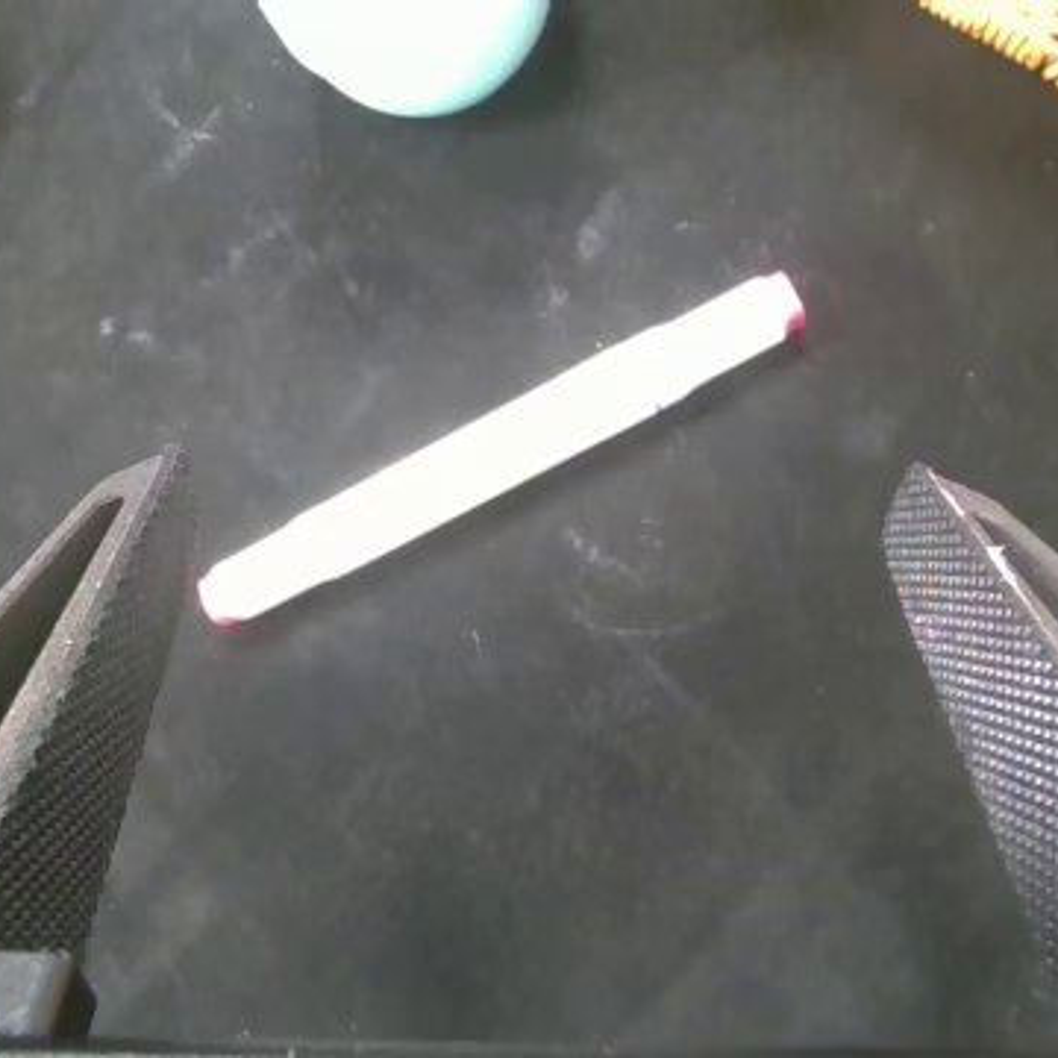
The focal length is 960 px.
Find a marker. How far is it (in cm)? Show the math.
Location: (636, 377)
Edge pixels: (205, 602), (795, 297)
Apparent span = sqrt((795 - 205)^2 + (602 - 297)^2) = 664 px
Physical span ≈ 15.4 cm
Depth = focal length * physical span / apparent span = 960 * 15.4 / 664 = 22.3 cm
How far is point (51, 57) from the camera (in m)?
0.293
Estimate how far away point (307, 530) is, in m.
0.229
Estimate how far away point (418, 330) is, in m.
0.243
